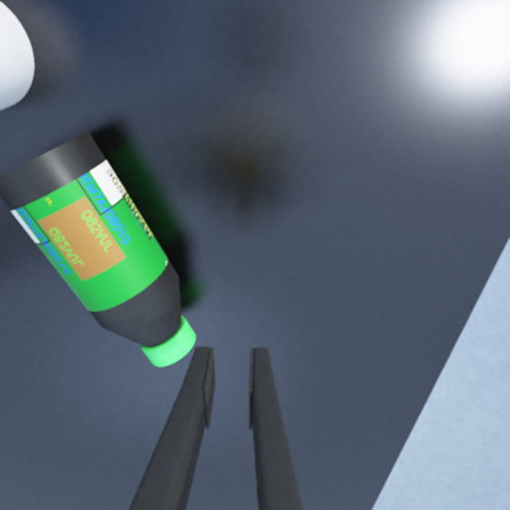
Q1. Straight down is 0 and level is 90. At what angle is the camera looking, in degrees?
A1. 27

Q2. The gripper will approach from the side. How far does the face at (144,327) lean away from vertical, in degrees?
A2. 62

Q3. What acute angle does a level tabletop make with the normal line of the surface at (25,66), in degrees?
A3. 3

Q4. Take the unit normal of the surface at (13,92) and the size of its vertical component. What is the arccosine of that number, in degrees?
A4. 88

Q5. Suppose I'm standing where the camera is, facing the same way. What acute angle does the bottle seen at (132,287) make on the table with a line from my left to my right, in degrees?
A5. 66

